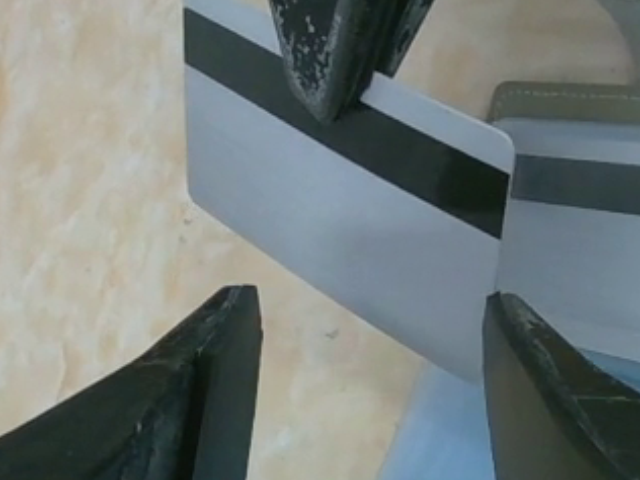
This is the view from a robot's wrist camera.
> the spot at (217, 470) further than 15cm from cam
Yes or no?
No
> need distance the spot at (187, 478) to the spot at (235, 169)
Roughly 10.0cm
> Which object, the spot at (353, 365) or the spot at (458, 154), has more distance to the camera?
The spot at (353, 365)
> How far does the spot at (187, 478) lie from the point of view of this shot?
Roughly 9.3cm
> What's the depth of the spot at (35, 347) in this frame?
Roughly 38.7cm
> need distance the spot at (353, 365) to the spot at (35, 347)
Roughly 17.5cm
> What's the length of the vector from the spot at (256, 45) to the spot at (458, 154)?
Roughly 5.3cm
